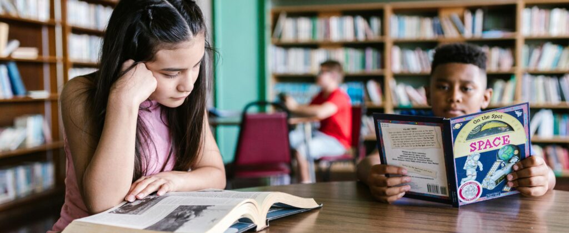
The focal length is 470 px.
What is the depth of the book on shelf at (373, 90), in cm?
492.2
